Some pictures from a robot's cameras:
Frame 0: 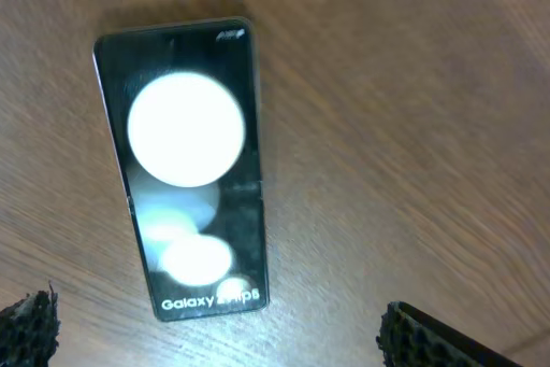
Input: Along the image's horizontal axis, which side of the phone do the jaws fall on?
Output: right
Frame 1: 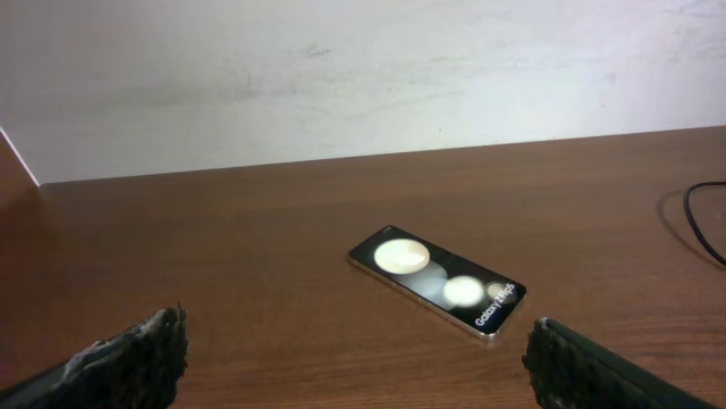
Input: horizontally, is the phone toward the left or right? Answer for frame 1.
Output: right
